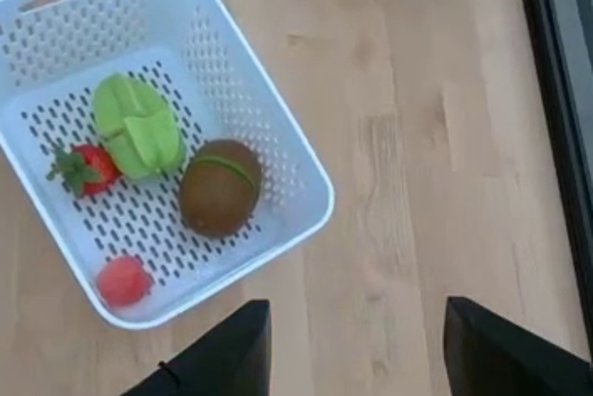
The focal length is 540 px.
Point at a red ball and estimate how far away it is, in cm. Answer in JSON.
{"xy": [124, 282], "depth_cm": 32.6}
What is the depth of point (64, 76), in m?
0.365
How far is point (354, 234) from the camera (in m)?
0.411
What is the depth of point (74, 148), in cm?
33.9
